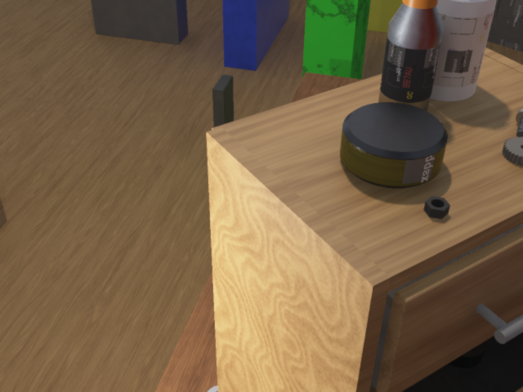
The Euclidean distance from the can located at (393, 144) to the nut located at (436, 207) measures 6cm.
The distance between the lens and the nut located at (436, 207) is 50cm.
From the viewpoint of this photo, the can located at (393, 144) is 52cm away.
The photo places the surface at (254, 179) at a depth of 54cm.
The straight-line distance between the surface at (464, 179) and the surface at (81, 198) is 233cm.
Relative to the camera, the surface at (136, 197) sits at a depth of 270cm.
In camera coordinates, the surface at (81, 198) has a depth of 269cm.
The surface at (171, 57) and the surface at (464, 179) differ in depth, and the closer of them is the surface at (464, 179).
